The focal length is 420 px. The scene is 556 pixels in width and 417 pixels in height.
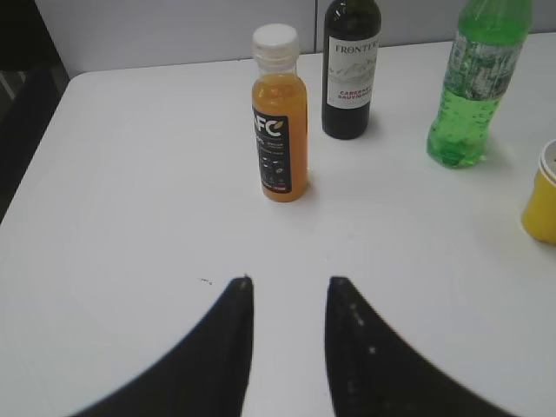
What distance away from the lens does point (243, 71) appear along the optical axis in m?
0.66

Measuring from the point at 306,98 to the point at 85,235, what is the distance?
0.881 feet

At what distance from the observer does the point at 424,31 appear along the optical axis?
2.263 feet

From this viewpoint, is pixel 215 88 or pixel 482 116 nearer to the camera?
pixel 482 116

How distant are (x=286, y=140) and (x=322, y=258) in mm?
122

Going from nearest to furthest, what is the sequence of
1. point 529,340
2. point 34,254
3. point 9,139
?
point 529,340 < point 34,254 < point 9,139

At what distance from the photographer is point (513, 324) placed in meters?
0.37

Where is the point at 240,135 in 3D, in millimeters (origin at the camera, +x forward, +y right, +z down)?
(558, -53, -80)

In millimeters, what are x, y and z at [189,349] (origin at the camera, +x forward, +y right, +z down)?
(81, -17, 29)

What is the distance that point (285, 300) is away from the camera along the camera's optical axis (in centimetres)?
39.2

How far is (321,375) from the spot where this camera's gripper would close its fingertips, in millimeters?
252

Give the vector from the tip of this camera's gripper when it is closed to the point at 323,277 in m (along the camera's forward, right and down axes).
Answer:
(0.286, 0.039, 0.045)

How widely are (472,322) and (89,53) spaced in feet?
2.04

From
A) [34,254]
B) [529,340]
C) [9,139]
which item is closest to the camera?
[529,340]

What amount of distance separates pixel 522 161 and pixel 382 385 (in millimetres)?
520

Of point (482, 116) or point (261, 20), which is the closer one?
point (482, 116)

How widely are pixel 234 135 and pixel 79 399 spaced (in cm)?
33.8

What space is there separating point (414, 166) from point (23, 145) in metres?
0.54

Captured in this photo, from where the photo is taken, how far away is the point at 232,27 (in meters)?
0.65

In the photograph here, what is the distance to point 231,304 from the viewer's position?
9.9 centimetres

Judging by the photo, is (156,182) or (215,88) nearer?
(156,182)

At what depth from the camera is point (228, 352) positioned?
0.08m

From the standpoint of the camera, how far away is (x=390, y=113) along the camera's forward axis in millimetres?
583

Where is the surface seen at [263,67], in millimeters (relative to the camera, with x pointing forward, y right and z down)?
(359, -14, -108)

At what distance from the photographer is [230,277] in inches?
16.13

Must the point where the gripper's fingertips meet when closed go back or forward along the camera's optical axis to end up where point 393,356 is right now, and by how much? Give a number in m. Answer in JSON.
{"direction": "back", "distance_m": 0.041}

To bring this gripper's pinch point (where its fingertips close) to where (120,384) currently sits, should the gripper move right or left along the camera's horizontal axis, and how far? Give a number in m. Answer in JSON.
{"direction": "left", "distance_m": 0.130}
